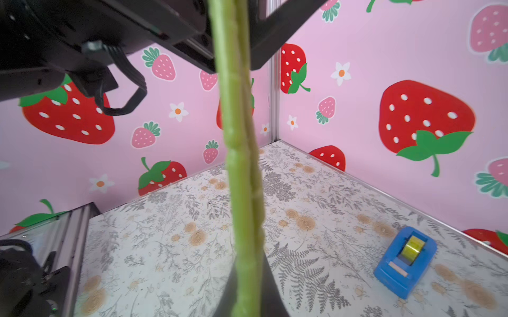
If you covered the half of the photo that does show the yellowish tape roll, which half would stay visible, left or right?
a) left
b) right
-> a
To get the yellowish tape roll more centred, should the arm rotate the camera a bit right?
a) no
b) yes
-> b
